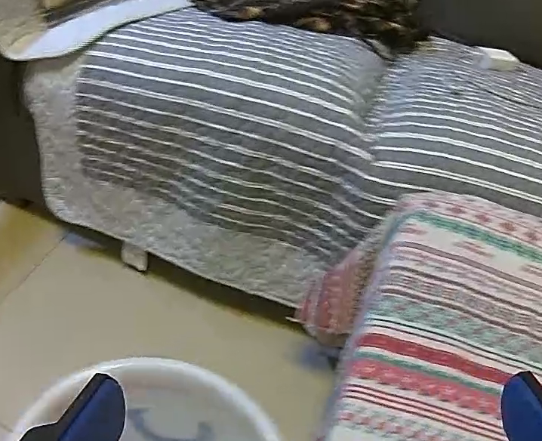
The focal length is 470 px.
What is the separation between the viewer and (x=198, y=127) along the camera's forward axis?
57.1 cm

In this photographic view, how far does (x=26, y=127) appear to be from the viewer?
2.305ft

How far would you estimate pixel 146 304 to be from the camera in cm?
73.2

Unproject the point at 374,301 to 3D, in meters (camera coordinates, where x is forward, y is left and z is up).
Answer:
(0.364, -0.083, -0.065)

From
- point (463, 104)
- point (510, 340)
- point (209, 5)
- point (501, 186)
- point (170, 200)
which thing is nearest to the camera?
point (510, 340)

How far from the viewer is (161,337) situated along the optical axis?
0.689m

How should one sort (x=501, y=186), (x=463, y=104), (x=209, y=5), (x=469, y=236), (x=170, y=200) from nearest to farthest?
(x=469, y=236), (x=501, y=186), (x=463, y=104), (x=170, y=200), (x=209, y=5)

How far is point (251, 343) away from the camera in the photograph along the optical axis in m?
0.695

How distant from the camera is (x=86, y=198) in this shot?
0.718 meters

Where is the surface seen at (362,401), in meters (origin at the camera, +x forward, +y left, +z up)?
(0.286, -0.059, -0.118)

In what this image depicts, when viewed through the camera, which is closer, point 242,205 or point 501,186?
point 501,186

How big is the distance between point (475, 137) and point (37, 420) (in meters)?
0.511

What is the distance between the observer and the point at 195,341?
2.259 ft

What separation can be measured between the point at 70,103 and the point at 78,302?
319mm

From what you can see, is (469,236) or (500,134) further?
(500,134)

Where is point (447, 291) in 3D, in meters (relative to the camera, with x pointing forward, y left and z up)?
(0.365, -0.146, -0.058)

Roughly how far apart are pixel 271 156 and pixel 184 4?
39.5 cm

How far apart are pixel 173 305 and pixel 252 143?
321 millimetres

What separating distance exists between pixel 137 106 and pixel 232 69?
135mm

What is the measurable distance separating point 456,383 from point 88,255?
688 mm

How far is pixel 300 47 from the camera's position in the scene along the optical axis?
2.042 ft

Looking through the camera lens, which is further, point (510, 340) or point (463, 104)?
point (463, 104)

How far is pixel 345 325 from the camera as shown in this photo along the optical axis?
54.0 centimetres
